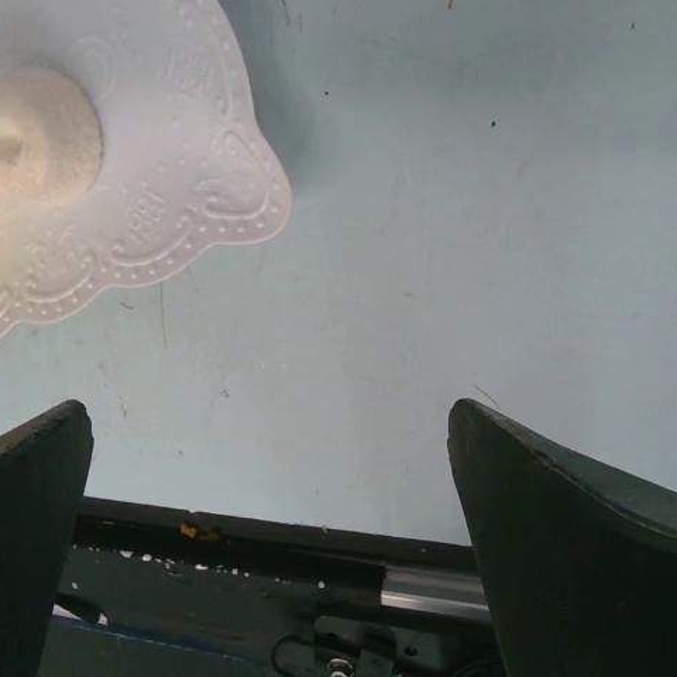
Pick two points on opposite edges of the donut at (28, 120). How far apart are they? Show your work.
Real span ≈ 5.3 cm
Opposite edges: (31, 68), (31, 198)
Span in pixels = 198 − 68 = 130 px
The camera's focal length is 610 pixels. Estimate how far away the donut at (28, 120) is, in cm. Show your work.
Depth = focal length × real span ÷ span in pixels = 610 × 5.3 ÷ 130 = 24.9 cm
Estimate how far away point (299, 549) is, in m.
0.32
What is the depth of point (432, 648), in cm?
30.1
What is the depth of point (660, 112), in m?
0.21
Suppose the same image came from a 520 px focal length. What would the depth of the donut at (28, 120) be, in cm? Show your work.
Depth = focal length × real span ÷ span in pixels = 520 × 5.3 ÷ 130 = 21.2 cm
